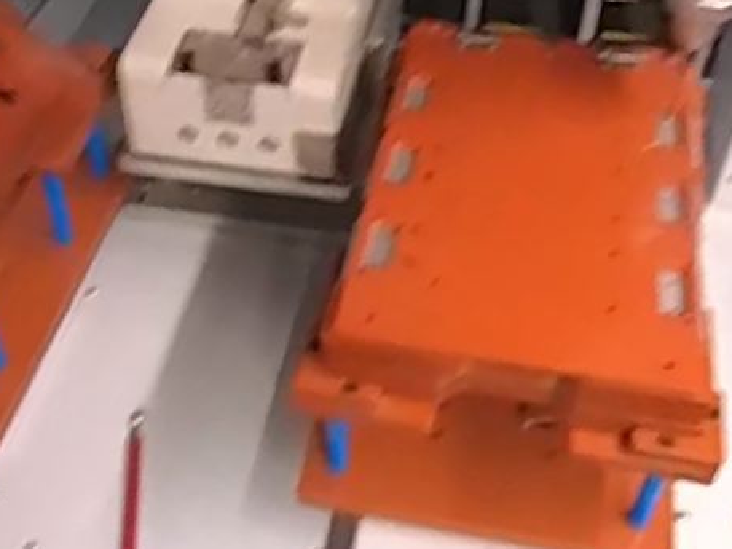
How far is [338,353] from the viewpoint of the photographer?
469 mm

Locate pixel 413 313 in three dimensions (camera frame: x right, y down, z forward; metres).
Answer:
(0.021, 0.017, 0.475)

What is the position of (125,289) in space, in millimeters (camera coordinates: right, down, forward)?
(-160, 10, 701)

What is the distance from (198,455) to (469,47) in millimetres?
282

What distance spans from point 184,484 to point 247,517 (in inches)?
1.61

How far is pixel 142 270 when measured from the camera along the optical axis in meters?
0.714

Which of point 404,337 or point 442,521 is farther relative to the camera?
point 442,521

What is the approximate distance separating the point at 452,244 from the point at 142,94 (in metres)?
0.217

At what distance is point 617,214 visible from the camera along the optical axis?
51.6 centimetres

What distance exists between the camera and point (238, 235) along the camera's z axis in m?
0.738

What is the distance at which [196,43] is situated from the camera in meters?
0.610

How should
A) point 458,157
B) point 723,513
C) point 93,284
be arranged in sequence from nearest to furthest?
1. point 458,157
2. point 723,513
3. point 93,284

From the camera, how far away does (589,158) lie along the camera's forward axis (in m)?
0.543

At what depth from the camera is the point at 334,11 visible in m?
0.626

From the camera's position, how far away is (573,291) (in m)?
0.487

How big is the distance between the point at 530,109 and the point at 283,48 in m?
0.148

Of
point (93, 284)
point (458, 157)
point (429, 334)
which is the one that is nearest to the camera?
point (429, 334)

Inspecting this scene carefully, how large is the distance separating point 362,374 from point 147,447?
19.0 centimetres

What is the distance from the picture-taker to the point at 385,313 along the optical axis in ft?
1.551

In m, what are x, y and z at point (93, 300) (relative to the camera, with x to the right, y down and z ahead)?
(-0.179, 0.017, 0.693)

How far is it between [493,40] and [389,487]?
259 mm

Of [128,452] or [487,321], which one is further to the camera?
[128,452]

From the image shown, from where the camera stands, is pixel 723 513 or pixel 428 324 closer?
pixel 428 324
